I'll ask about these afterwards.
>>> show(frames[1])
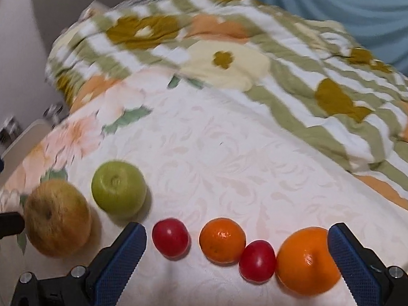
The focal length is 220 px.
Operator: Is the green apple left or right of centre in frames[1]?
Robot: Left
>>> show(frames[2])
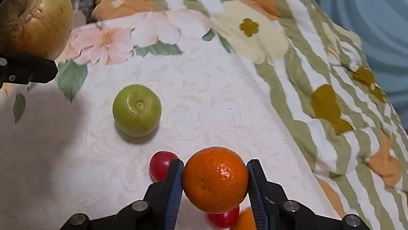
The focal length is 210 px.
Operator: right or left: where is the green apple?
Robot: Left
